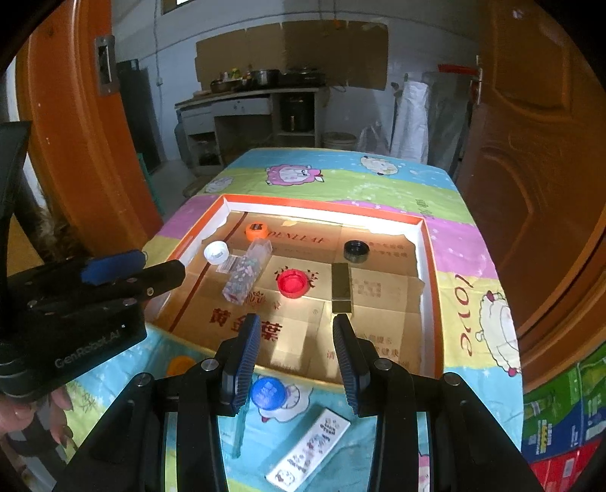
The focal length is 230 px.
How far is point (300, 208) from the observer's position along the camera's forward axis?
328mm

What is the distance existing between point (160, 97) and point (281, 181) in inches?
106.69

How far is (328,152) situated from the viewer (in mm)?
541

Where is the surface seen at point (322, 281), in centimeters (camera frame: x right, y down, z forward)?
(2.6, 2.4, 25.2)

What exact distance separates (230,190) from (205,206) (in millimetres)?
63

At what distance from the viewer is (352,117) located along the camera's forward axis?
5.672 ft

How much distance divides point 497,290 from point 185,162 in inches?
101.01

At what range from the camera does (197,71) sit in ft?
5.354

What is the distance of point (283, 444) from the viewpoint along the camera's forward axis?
0.143 metres

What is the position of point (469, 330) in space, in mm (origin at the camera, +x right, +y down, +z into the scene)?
(189, 79, 198)

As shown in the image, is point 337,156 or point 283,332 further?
point 337,156

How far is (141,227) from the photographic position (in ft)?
1.023

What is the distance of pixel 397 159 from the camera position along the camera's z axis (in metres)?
0.522

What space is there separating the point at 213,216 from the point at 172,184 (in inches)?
80.66

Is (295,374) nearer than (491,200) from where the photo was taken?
Yes

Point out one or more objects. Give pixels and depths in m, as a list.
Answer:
- orange-rimmed cardboard tray [430,265]: 0.234 m
- blue cap [268,393]: 0.165 m
- white printed box [309,450]: 0.131 m

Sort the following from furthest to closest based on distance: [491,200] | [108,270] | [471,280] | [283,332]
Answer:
1. [491,200]
2. [471,280]
3. [283,332]
4. [108,270]

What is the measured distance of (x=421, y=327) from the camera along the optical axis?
205 mm
